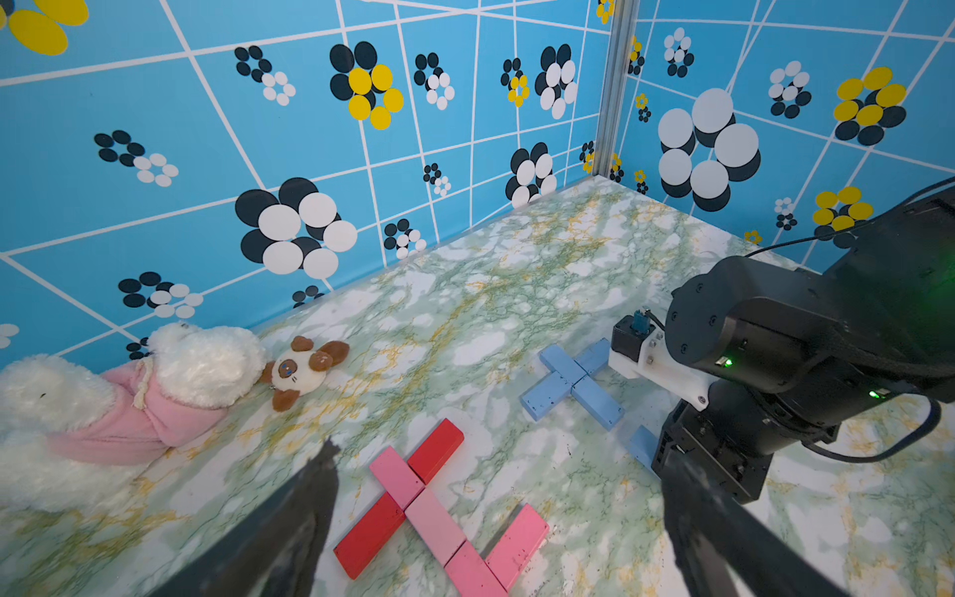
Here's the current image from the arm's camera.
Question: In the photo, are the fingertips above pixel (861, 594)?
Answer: Yes.

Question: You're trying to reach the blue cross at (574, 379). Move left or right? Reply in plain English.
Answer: Confirmed: right.

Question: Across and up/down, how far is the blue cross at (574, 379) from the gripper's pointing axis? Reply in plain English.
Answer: Shift 105 mm right and 214 mm down.

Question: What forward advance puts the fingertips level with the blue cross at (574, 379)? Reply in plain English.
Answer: Around 270 mm forward.

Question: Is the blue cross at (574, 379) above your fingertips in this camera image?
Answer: Yes.

